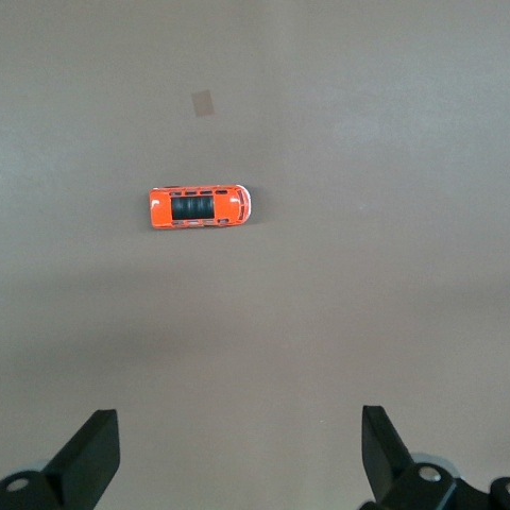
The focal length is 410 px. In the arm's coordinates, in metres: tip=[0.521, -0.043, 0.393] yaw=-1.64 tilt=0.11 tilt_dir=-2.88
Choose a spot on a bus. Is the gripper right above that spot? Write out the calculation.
Bus: at (199, 206)
Spot straight below the gripper: (250, 248)
Error right in the image: about -0.058 m
Error up in the image: about 0.061 m
Image right, in the arm's axes = (cos(yaw), sin(yaw)) = (cos(-1.64), sin(-1.64)) = (-0.069, -0.998)
Image up, in the arm's axes = (-sin(yaw), cos(yaw)) = (0.998, -0.069)
Move = error right * image right + error up * image up = -0.058 * (-0.069, -0.998) + 0.061 * (0.998, -0.069) = (0.065, 0.054) m
Goal = tip + move = (0.521, -0.043) + (0.065, 0.054) = (0.586, 0.011) m
Distance to move = sqrt(0.065^2 + 0.054^2) = 0.085 m
Lined up (within 0.02 m)? 0.085 >= 0.02, so no
